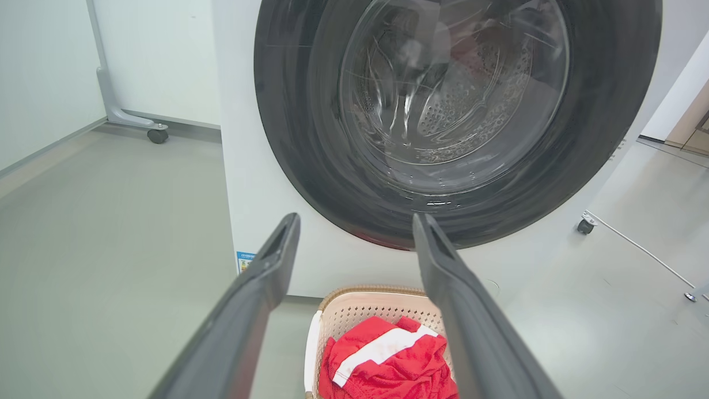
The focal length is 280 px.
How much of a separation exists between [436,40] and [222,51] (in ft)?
0.90

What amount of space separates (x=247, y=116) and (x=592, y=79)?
0.46 meters

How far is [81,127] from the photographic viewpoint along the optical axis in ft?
2.65

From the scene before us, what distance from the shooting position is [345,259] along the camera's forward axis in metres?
0.54

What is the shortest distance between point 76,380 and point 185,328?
175mm

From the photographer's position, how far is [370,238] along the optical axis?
465 millimetres

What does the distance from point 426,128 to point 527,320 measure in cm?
62.4

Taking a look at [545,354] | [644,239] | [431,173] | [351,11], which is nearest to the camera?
[351,11]

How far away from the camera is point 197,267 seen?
2.163 feet

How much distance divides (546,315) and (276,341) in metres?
0.72

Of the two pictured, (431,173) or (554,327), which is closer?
(431,173)

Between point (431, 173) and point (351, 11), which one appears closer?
point (351, 11)

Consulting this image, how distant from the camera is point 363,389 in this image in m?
0.43

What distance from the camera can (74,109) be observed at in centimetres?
77.7

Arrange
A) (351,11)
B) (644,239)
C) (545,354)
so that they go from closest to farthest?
(351,11) < (545,354) < (644,239)

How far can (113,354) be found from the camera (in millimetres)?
463

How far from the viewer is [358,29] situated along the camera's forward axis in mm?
344

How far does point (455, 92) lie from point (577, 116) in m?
0.17

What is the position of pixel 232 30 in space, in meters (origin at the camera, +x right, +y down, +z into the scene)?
(-0.143, -0.200, 0.333)

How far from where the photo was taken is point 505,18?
34.9 centimetres

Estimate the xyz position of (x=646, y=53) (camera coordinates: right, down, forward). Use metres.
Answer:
(0.352, -0.178, 0.321)

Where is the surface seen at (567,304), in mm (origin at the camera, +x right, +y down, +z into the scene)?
(639, 315, 802)
